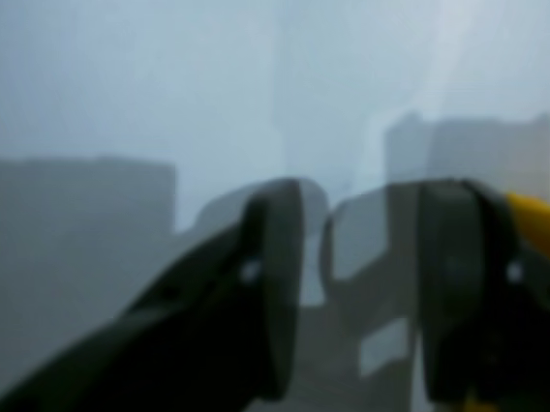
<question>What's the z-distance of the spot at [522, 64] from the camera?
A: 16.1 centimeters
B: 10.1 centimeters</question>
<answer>B</answer>
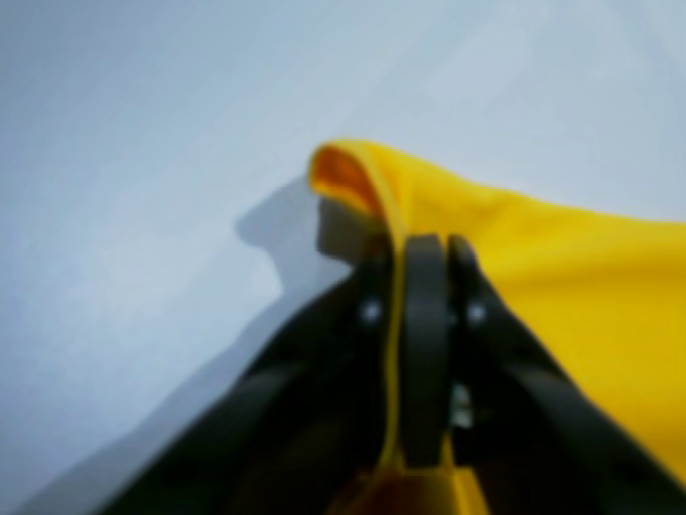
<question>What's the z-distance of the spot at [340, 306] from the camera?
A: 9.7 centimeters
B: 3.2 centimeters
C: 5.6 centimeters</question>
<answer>A</answer>
